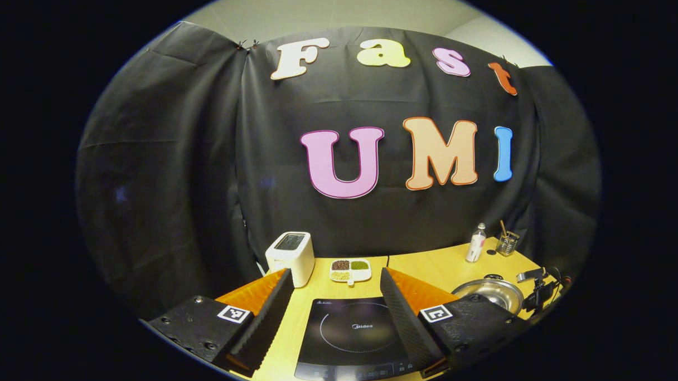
<question>Estimate how far from the lens pixel (259, 166) is. In cm, please. Reply in plain English.</question>
<answer>It's about 70.0 cm away.</answer>
<question>From this vantage point, how far off is pixel (317, 56)? In cm, please. Reply in plain English.</question>
<answer>Its depth is about 58.6 cm.</answer>
<question>Less than 30 cm from the camera: is that where pixel (332, 63) is? Yes or no?</question>
<answer>no</answer>
<question>What depth would a depth sensor at the camera report for pixel (459, 287)? In cm, please. Reply in plain English.</question>
<answer>It's 41.4 cm away.</answer>
<question>Pixel (454, 221) farther than pixel (357, 325) by? In cm, please. Reply in plain English.</question>
<answer>34.8 cm farther.</answer>
<question>Is distance camera to pixel (470, 112) smaller than 100 cm? Yes or no?</question>
<answer>yes</answer>
<question>Could you tell me how far apart pixel (259, 166) and pixel (470, 112) really are? In cm, please. Reply in plain English.</question>
<answer>95.7 cm</answer>
